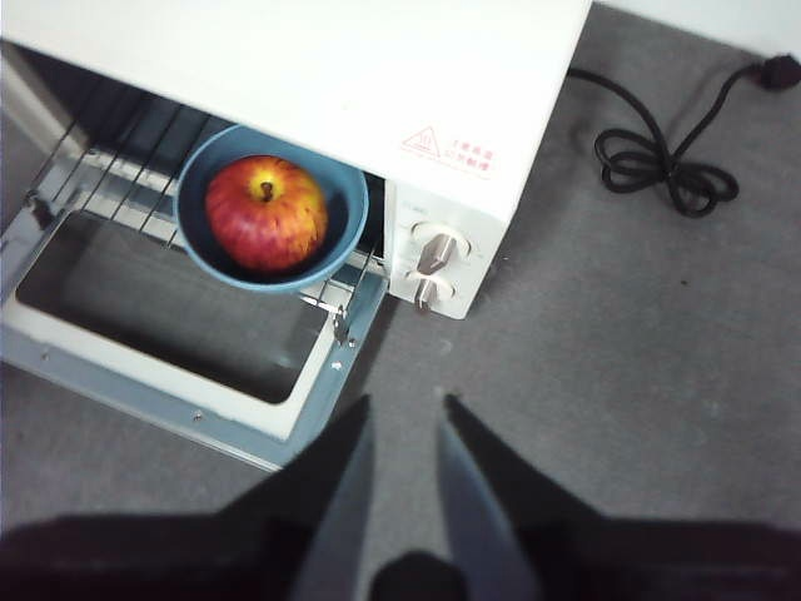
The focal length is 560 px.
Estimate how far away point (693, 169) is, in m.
0.512
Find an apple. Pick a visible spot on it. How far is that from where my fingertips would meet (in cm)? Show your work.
Where the fingertips would meet: pixel (410, 407), depth ~ 13.4 cm
Apple: pixel (267, 213), depth ~ 33.2 cm
Ahead = object depth - fingertip depth = 33.2 - 13.4 = 19.8 cm
Right of the fingertips ~ -8.4 cm
Down from the fingertips ~ -7.6 cm
Straight-line distance = sqrt(ahead**2 + right**2 + down**2) = sqrt(19.8**2 + (-8.4)**2 + (-7.6)**2) = 22.8 cm
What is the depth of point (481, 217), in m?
0.290
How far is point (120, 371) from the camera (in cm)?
40.3
